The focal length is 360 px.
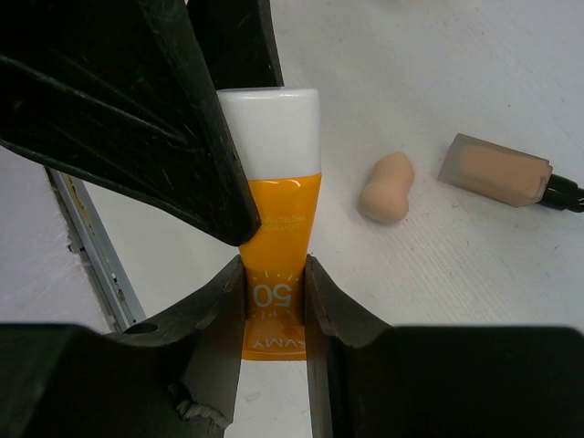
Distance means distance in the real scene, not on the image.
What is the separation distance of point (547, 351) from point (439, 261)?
268mm

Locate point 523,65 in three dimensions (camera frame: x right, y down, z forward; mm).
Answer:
(187, -129, 287)

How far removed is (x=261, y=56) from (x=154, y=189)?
0.080 meters

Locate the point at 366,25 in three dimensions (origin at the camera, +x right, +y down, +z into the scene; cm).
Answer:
(6.7, -18.1, 32.2)

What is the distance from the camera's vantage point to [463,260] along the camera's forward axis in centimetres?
27.9

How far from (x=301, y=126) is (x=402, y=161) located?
185 millimetres

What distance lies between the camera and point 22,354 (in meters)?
0.032

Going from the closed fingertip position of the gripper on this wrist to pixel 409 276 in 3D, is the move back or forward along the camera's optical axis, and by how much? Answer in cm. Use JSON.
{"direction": "forward", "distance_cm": 13.8}

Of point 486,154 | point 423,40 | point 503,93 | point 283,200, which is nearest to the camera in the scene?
point 283,200

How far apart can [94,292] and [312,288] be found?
0.320 m

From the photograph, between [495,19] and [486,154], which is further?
[495,19]

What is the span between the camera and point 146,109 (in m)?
0.095

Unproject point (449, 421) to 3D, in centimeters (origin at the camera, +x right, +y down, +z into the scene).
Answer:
(1.3, 1.6, 2.9)

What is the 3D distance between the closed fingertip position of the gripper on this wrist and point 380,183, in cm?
14.8

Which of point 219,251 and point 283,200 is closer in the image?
point 283,200

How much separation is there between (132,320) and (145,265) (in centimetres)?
5.5

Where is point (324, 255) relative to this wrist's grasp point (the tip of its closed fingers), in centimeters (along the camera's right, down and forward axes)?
(3.4, 1.0, 15.6)

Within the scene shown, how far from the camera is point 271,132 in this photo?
109mm

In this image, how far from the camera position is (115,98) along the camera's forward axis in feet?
0.309

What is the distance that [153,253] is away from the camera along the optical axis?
0.343 metres

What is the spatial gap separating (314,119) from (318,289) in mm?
52

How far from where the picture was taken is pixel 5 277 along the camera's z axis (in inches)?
14.87

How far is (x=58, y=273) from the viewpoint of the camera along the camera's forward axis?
1.188 feet

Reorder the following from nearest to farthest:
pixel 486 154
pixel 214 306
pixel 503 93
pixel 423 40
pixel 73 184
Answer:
1. pixel 214 306
2. pixel 486 154
3. pixel 503 93
4. pixel 423 40
5. pixel 73 184

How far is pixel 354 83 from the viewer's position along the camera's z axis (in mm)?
318

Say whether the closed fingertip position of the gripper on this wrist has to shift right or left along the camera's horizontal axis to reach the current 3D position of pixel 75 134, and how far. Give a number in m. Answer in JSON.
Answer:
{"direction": "left", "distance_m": 0.055}

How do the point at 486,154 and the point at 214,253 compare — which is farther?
the point at 214,253
